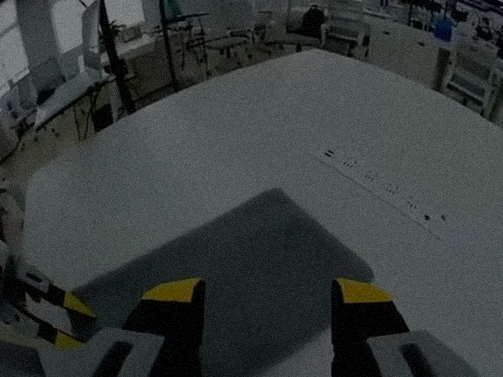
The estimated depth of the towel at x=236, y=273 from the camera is 27 centimetres.
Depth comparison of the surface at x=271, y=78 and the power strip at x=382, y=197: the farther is the surface at x=271, y=78.
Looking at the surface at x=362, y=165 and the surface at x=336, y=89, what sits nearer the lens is the surface at x=362, y=165.
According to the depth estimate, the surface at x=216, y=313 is 23 centimetres from the camera.
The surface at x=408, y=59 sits 174 centimetres from the camera.
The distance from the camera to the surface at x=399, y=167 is 36 centimetres.
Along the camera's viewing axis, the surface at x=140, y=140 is 49 centimetres out.
